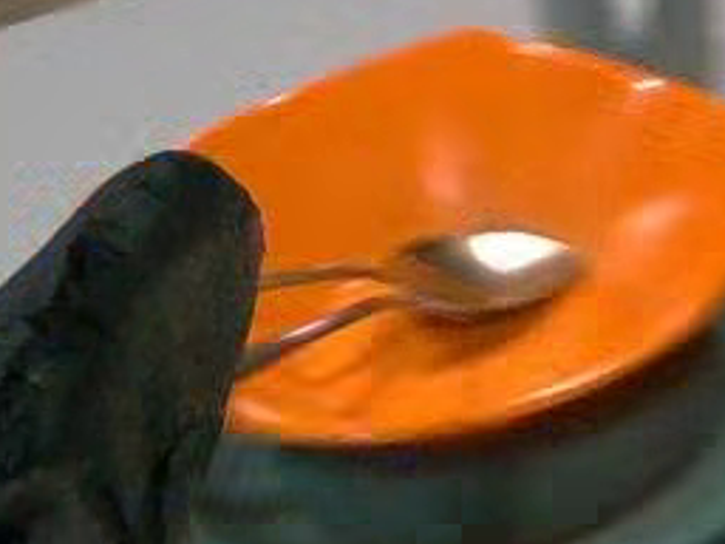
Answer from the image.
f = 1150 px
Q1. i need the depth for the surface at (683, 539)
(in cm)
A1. 25cm.

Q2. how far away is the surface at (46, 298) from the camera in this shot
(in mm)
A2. 78mm.

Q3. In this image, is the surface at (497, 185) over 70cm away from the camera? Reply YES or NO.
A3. NO.

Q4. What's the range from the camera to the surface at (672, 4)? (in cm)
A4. 42cm.

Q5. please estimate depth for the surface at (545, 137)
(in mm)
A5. 364mm.

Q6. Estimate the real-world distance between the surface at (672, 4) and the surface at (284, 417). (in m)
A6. 0.23m.

